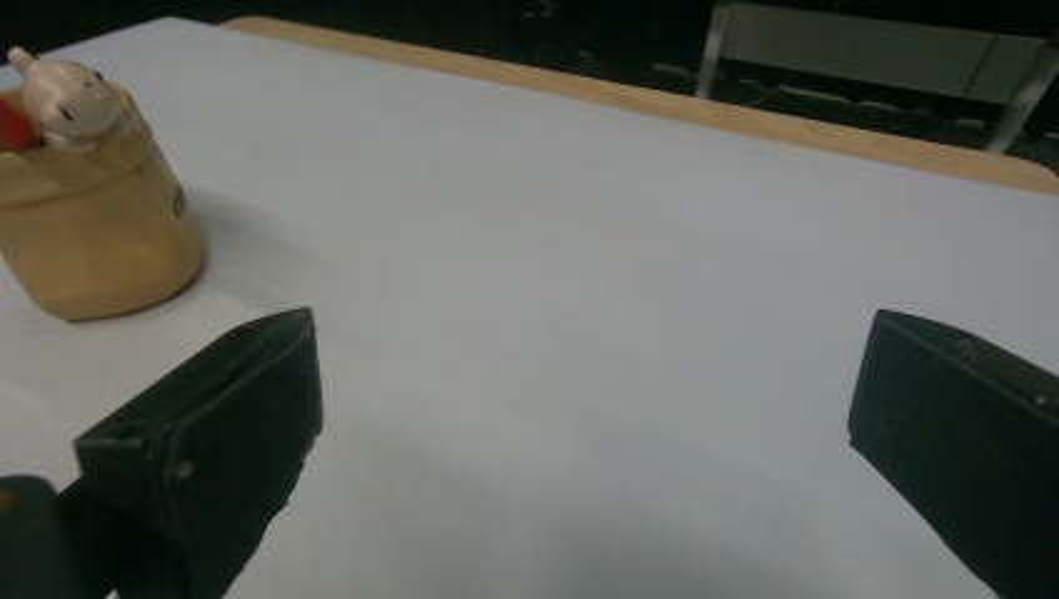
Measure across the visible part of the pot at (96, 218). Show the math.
Actual size ≈ 7.0 cm
Opposite edges: (51, 147), (142, 305)
Apparent size = √((142 - 51)² + (305 - 147)²) = 182 px
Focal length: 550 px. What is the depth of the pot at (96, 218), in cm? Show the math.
Distance from the camera = focal length × actual size / apparent size = 550 × 7.0 / 182 = 21.2 cm
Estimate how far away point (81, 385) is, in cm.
21.3
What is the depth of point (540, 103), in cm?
41.2
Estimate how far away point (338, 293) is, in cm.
25.5
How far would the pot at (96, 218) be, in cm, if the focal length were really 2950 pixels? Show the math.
Distance from the camera = focal length × actual size / apparent size = 2950 × 7.0 / 182 = 113.5 cm
